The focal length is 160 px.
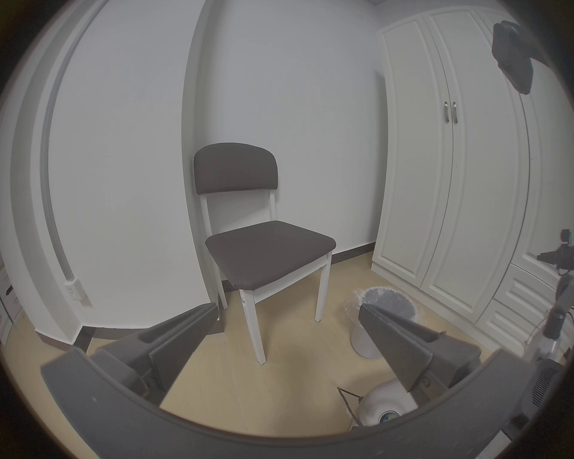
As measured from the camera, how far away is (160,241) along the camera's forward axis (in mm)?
410

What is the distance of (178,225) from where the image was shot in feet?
1.395

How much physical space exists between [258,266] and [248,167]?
17.51 inches

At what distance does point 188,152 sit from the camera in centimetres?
45.4

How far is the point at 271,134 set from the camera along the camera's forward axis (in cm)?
70.9

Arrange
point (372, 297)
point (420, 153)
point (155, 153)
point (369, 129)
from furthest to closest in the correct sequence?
1. point (369, 129)
2. point (420, 153)
3. point (372, 297)
4. point (155, 153)

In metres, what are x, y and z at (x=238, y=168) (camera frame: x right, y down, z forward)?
(-0.201, -0.258, 0.602)

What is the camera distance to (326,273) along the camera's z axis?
1.933ft

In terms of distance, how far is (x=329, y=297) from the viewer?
846mm

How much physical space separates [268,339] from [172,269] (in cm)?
48.8

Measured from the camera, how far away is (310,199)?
92.1 cm

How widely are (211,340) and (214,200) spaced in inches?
25.65

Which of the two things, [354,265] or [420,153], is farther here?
[354,265]

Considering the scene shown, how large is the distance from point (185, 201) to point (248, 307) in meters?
0.360

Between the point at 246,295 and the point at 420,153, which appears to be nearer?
the point at 246,295

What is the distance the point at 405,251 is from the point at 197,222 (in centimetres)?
111.3

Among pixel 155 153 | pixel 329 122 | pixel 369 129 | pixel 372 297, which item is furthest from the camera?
pixel 369 129

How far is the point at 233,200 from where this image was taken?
2.404 feet

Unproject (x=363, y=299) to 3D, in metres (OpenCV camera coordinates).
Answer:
(0.294, 0.268, 0.525)

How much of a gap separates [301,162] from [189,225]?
657mm

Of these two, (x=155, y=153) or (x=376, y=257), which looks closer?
(x=155, y=153)

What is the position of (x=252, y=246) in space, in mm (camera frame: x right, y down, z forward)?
(-112, 54, 498)

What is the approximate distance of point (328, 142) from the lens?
2.781ft
